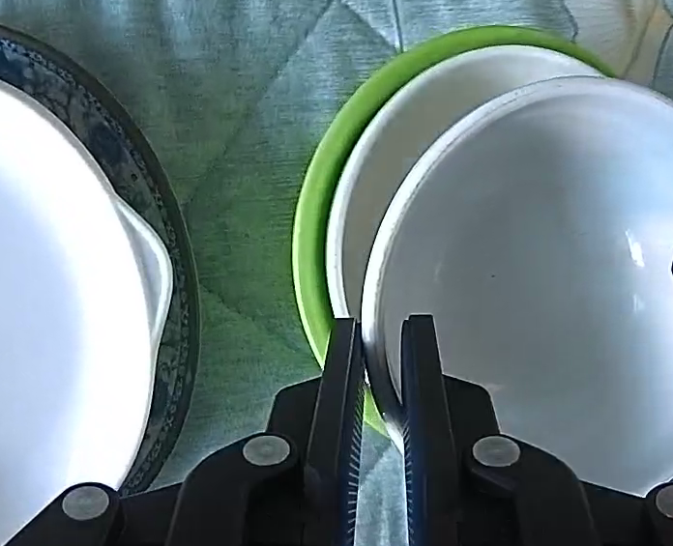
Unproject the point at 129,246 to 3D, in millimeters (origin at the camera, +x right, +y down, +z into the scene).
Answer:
(-55, -6, 152)

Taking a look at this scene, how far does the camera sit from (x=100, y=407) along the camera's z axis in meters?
0.164

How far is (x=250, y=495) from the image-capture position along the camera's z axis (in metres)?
0.074

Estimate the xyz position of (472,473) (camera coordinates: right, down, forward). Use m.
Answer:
(0.018, 0.028, 0.078)

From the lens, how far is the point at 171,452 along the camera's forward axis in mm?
190

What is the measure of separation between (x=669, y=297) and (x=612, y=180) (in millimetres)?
39

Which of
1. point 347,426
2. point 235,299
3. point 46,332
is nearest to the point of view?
point 347,426

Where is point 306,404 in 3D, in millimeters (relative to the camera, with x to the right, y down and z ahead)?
(-5, 23, 100)

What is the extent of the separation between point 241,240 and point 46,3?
10.4cm

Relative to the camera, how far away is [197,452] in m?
0.191

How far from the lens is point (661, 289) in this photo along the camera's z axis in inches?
5.85

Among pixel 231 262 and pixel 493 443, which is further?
pixel 231 262

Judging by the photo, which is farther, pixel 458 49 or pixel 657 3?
pixel 657 3

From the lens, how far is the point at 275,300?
194mm

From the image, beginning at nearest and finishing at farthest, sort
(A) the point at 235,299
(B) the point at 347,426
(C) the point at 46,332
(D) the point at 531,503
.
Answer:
1. (D) the point at 531,503
2. (B) the point at 347,426
3. (C) the point at 46,332
4. (A) the point at 235,299

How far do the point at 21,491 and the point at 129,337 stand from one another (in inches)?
2.82

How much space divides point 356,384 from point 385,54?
12.9cm

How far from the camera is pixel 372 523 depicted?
210mm

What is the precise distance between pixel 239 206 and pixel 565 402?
0.115 m

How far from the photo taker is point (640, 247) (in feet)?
0.485

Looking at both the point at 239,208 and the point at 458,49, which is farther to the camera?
the point at 239,208

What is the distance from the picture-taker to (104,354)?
164 millimetres

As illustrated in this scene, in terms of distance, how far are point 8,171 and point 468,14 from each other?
16.4 cm
